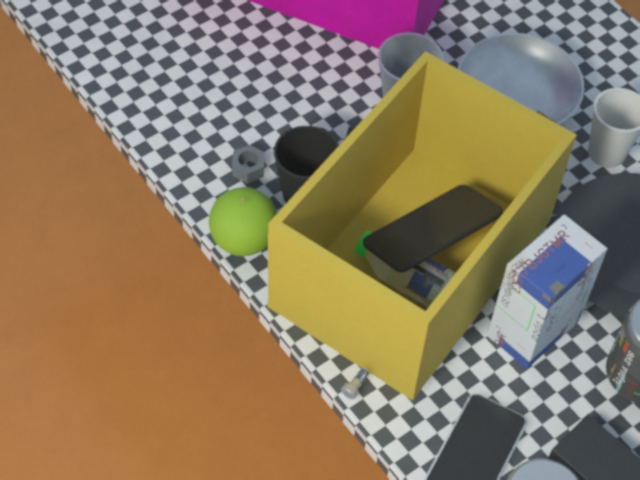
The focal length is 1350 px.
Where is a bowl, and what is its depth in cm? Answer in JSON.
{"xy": [527, 73], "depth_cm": 175.6}
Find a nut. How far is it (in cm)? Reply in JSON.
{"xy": [248, 171], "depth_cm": 163.3}
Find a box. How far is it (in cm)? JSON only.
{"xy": [545, 291], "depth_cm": 139.6}
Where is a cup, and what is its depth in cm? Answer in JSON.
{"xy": [301, 156], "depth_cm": 162.8}
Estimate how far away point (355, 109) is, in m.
1.719
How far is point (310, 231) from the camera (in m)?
1.510
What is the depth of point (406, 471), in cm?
144.6
